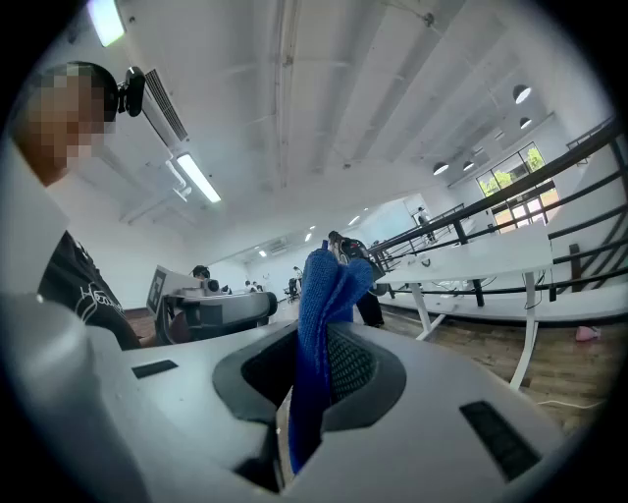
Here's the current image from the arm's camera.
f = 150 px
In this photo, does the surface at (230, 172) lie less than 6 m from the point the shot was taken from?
Yes.
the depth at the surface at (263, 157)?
Approximately 2.83 m.
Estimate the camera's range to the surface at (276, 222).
Approximately 4.13 m.
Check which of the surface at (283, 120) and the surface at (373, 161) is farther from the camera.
The surface at (373, 161).
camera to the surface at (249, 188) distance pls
Approximately 3.48 m.
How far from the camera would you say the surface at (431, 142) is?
Approximately 3.87 m.
